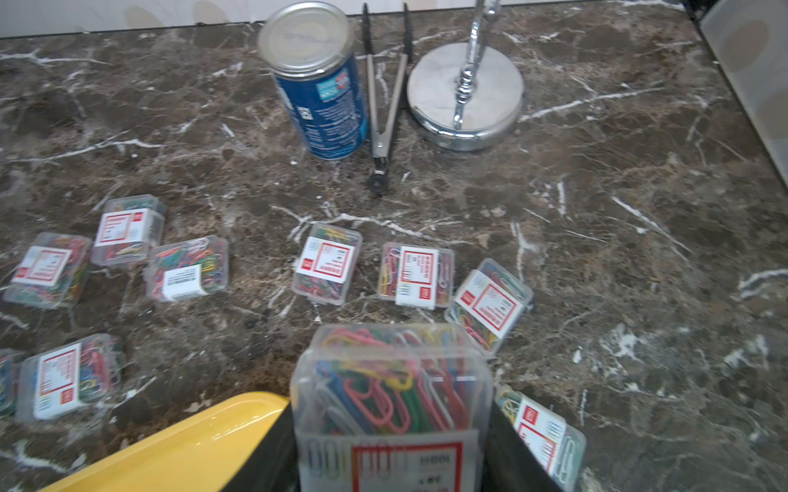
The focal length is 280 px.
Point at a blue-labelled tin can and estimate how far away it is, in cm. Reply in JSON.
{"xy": [305, 39], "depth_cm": 24.1}
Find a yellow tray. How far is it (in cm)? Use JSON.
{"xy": [190, 456], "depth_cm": 23.7}
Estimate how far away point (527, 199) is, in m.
0.30
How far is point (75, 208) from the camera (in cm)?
32.7
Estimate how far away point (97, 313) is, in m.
0.28
